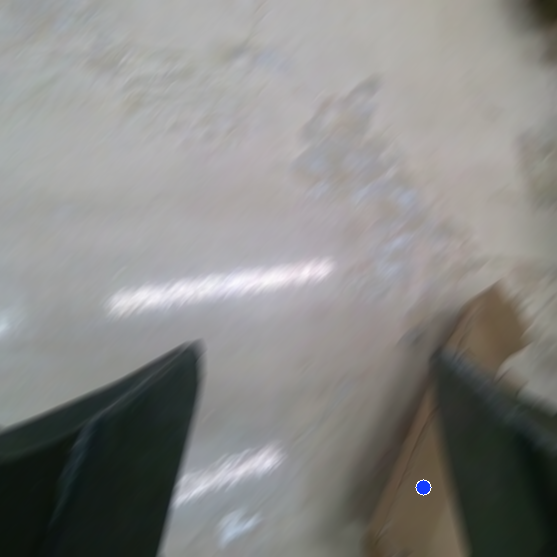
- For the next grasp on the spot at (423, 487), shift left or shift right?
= right
